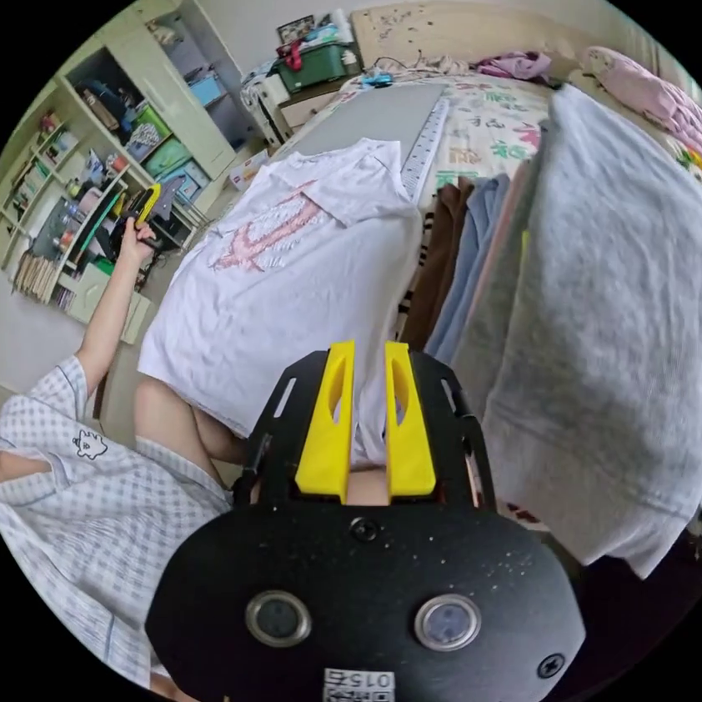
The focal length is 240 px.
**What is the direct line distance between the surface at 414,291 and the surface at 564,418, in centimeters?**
22

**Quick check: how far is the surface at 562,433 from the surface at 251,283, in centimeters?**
44

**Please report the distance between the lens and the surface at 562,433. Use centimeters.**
10

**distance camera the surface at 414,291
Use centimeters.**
28

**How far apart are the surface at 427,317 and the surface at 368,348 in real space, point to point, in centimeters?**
8

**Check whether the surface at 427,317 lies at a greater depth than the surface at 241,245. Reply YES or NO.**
NO

